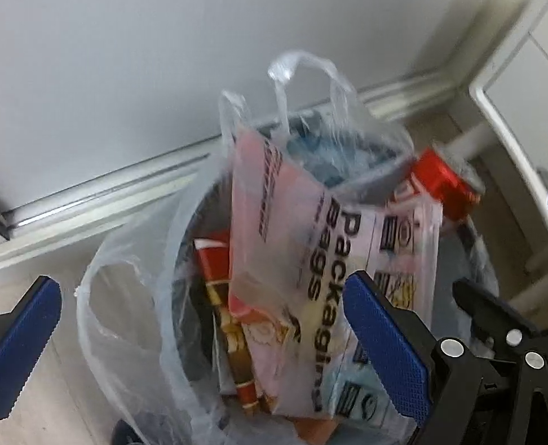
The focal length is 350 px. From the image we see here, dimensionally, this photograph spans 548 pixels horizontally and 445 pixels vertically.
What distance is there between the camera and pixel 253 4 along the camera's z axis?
0.276 metres

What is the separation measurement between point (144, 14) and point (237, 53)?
0.124 meters

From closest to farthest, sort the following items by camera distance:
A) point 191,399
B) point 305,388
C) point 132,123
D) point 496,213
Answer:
point 191,399, point 305,388, point 132,123, point 496,213

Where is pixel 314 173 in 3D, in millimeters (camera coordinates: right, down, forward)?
(28, -33, 234)

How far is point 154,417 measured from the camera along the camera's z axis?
19.5cm

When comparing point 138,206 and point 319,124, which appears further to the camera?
point 138,206

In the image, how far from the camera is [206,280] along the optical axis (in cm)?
18.6

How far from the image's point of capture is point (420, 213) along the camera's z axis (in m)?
0.207

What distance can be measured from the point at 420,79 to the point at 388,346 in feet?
2.330

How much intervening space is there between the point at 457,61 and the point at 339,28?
0.463 meters

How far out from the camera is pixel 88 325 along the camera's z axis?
20.9 centimetres

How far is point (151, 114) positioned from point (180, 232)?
0.213m

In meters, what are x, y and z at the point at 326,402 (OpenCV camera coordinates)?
(0.038, 0.112, 0.198)

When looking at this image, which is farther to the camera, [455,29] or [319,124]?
[455,29]

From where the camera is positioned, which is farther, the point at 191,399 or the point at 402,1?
the point at 402,1

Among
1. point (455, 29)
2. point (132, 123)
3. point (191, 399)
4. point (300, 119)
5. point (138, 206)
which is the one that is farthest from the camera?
point (455, 29)

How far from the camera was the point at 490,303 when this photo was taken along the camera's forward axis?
0.169m

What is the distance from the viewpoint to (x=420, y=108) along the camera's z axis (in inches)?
26.46

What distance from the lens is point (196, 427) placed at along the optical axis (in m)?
0.158

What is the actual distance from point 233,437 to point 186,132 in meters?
0.358

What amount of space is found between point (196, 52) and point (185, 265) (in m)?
0.216

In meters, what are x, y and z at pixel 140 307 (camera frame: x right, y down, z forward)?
(-0.191, 0.130, 0.476)

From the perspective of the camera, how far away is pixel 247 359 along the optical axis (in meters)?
0.177
